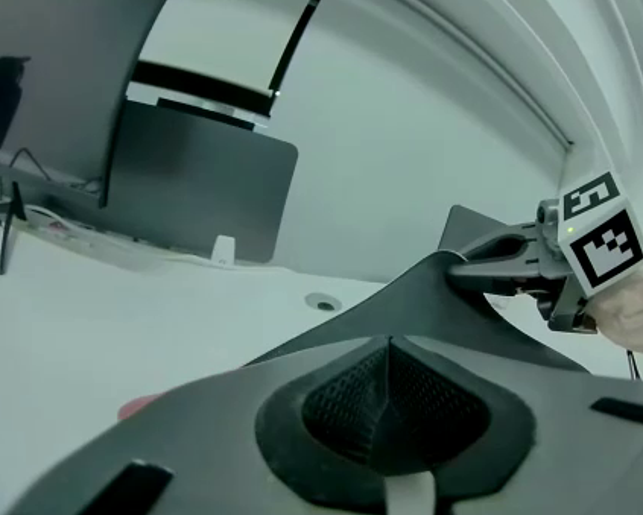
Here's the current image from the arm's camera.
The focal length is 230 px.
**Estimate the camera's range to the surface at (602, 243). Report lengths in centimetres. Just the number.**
8.8

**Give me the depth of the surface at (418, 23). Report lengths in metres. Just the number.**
0.557

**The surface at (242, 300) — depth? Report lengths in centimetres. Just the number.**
36.4

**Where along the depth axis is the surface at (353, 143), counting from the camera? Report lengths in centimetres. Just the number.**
69.1

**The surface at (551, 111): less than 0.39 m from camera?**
No

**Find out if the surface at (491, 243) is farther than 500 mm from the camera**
No

